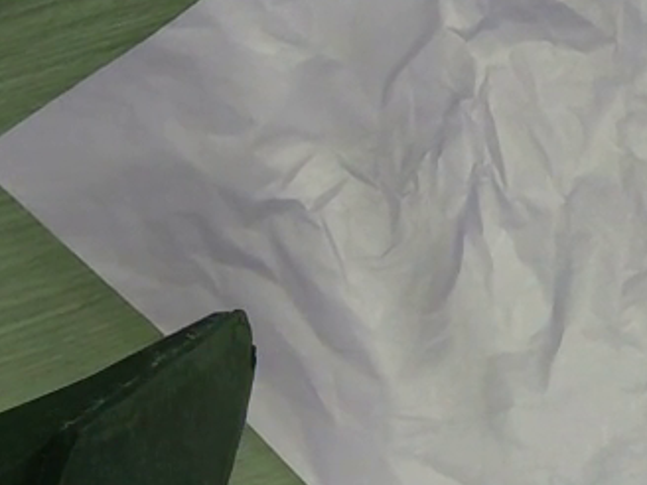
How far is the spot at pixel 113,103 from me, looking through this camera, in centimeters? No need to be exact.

Approx. 32 centimeters.

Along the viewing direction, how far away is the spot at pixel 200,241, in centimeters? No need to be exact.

Approx. 32 centimeters.

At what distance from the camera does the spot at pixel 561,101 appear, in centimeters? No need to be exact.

Approx. 34 centimeters.

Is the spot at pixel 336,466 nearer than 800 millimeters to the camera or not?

Yes.

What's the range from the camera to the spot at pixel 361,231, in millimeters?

Approx. 342 millimeters.

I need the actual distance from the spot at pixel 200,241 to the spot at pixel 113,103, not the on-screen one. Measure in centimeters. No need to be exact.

Approx. 6 centimeters.

